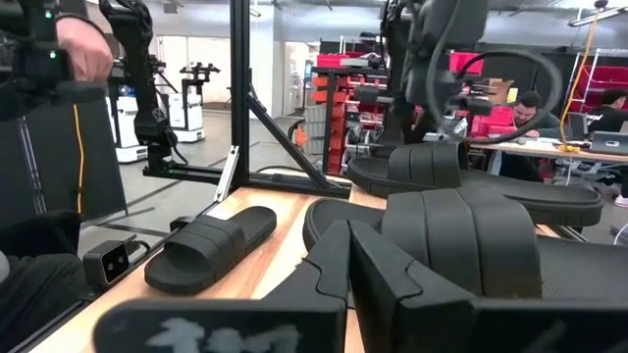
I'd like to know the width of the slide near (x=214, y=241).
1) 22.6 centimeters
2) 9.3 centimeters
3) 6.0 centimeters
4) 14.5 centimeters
2
